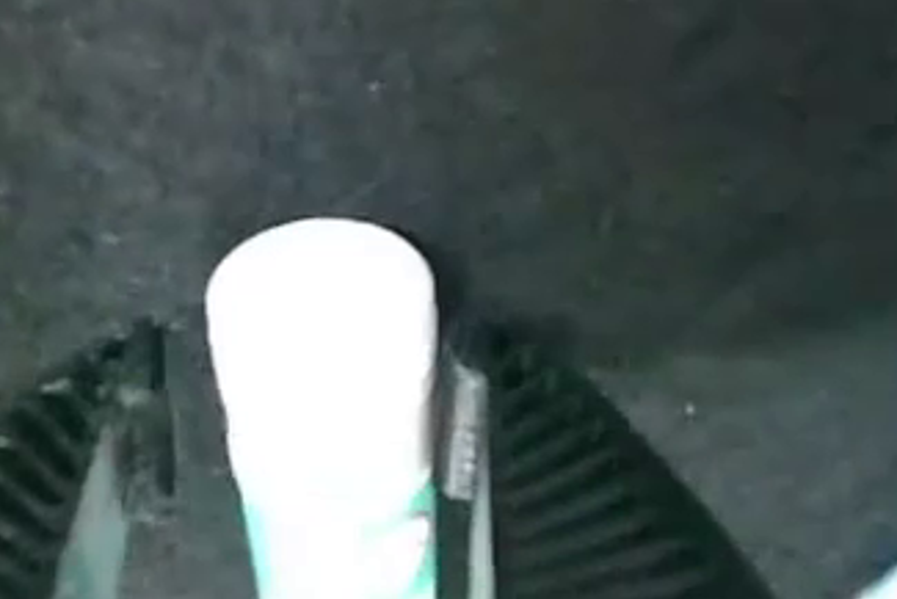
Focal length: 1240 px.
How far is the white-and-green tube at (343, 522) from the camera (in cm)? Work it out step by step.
True size ≈ 2.0 cm
Opposite edges: (247, 528), (435, 518)
Apparent size = √((435 − 247)² + (528 − 518)²) = 188 px
Depth = focal length × true size / apparent size = 1240 × 2.0 / 188 = 13.2 cm
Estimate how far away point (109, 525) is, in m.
0.116
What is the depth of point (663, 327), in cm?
11.9
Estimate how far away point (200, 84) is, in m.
0.107
